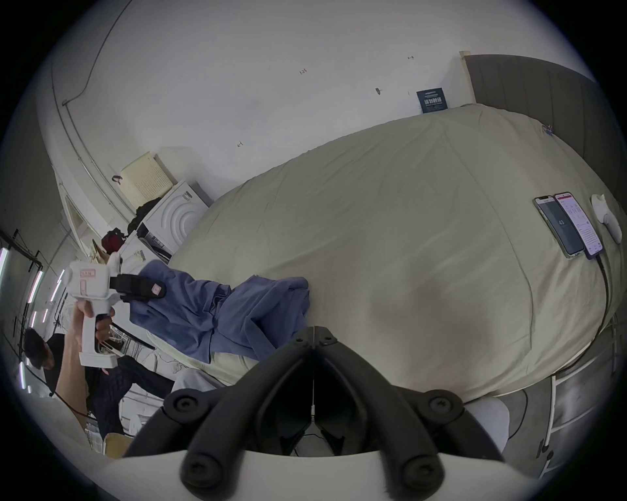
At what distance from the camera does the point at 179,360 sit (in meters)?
0.430

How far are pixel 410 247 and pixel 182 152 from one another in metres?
1.827

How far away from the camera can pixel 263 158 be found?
1214mm

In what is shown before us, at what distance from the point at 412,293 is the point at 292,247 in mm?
284

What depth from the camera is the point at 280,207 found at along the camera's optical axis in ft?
1.997

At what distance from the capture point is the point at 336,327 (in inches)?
10.29

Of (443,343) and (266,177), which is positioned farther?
(266,177)

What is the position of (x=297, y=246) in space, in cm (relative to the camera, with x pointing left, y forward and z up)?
(3.7, 42.8, 1.0)

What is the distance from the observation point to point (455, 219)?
0.266 meters

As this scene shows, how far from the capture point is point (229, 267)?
521 mm

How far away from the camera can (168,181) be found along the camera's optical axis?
1.337 metres

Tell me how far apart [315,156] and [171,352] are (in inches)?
41.42

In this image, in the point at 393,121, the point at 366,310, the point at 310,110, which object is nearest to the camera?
the point at 366,310

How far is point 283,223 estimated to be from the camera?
52.9 cm

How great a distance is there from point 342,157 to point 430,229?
51.5cm

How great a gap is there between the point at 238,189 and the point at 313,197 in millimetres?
877

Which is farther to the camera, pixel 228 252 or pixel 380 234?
pixel 228 252

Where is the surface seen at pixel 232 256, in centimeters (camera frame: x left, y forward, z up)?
(26.1, 55.8, -1.9)

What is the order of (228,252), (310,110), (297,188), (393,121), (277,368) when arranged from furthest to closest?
(310,110) → (393,121) → (297,188) → (228,252) → (277,368)

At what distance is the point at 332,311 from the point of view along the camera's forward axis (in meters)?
0.282

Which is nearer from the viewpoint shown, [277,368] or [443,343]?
[277,368]

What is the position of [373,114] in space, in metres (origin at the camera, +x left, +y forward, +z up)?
(-0.357, 0.877, 0.812)

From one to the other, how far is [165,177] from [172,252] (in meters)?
0.811
